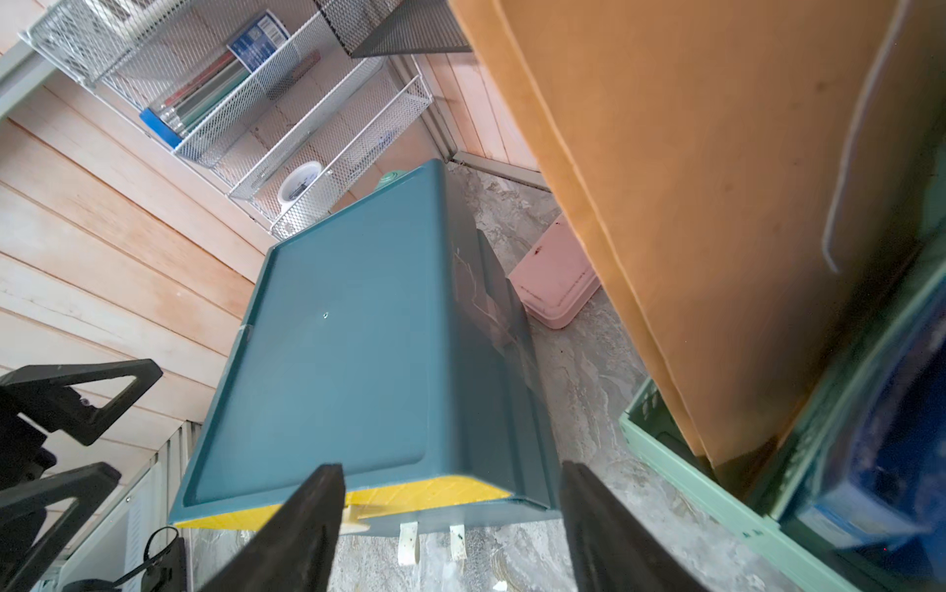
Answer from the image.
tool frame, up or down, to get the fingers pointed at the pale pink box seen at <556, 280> down
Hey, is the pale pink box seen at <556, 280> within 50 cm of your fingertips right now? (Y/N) Y
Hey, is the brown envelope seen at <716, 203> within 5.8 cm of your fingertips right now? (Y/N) N
